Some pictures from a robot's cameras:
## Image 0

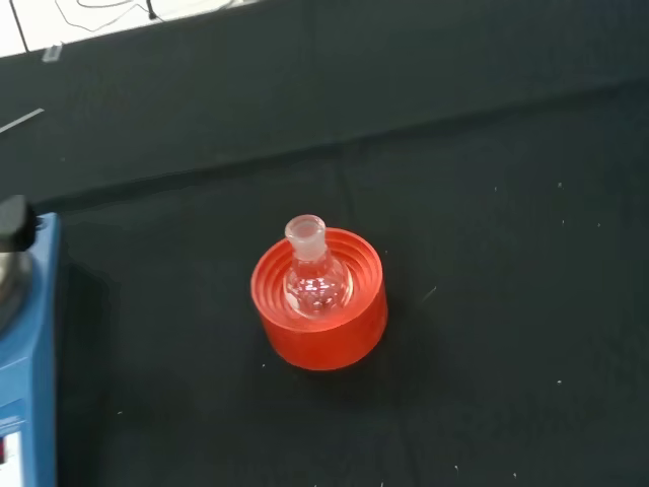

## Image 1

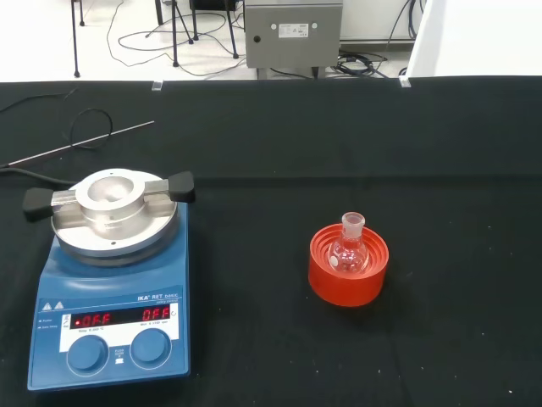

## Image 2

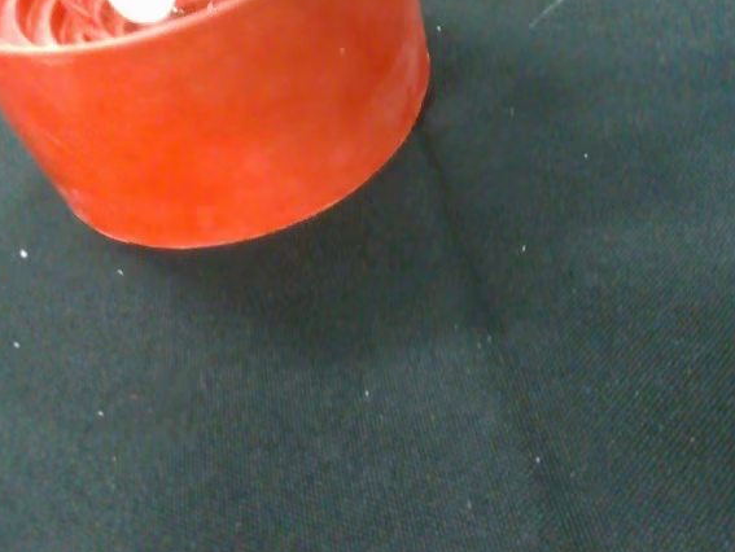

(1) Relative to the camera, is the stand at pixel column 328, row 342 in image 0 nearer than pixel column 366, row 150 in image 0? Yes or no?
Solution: Yes
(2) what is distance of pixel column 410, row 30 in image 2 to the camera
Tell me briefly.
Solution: Somewhere near 6.4 inches.
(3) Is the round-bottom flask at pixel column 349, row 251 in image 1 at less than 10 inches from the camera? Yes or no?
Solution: No
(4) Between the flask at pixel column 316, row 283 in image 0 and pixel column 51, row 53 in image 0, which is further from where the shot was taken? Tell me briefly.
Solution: Probably pixel column 51, row 53 in image 0.
